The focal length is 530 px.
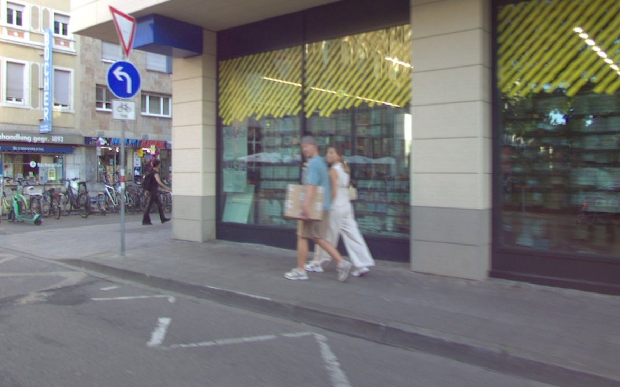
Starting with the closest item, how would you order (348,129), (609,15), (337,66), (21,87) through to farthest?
(609,15) < (337,66) < (21,87) < (348,129)

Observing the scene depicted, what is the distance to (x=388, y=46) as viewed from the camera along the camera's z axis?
7521 mm

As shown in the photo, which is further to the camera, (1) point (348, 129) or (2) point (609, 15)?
(1) point (348, 129)

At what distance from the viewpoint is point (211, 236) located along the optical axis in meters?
9.55

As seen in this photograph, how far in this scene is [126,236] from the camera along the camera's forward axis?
34.1 feet

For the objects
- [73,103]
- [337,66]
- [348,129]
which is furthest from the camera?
[348,129]

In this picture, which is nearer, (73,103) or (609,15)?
(609,15)

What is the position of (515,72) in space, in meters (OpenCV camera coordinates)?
(2.47, -1.43, 6.56)

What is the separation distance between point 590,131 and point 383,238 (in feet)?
9.22

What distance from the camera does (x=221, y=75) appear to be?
373 inches

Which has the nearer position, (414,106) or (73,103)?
(414,106)

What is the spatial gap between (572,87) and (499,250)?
79.3 inches

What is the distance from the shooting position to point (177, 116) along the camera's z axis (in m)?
9.65

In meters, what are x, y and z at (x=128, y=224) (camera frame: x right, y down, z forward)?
(-4.72, 0.78, 13.36)

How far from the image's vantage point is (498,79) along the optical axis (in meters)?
6.58

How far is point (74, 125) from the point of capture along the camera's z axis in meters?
31.7

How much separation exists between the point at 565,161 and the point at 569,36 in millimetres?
1389

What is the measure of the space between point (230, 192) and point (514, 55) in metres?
5.26

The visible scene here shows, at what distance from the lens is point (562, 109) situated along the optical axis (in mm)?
6215

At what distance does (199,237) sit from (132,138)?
28119 mm

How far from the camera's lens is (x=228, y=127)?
9.79 metres

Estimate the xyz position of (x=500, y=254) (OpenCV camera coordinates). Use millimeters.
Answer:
(2294, 712, 6718)

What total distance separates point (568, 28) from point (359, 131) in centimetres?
5392
